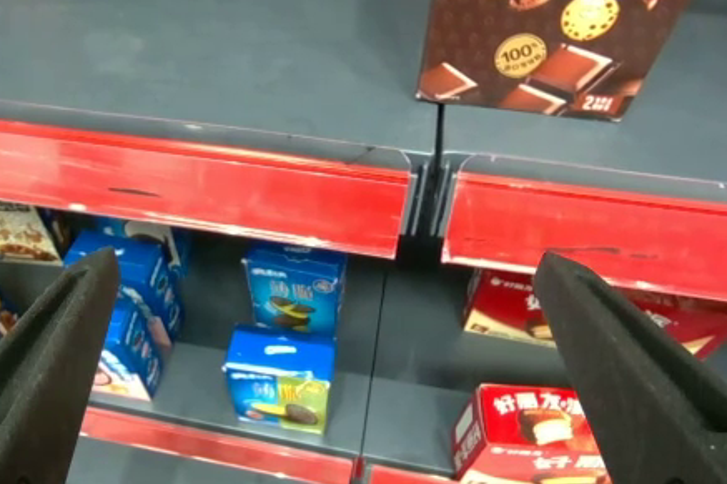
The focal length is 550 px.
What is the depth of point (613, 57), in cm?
20.9
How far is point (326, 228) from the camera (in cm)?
24.9
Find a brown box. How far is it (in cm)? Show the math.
Position in the image: (544, 45)
Edge pixels: (425, 53), (659, 53)
Size in the image = 659 - 425 = 234 px
Real size ≈ 8.7 cm
Depth = focal length × real size / size in the image = 550 × 8.7 / 234 = 20.4 cm
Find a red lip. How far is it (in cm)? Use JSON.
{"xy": [95, 152], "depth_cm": 25.0}
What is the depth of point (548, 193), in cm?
21.6
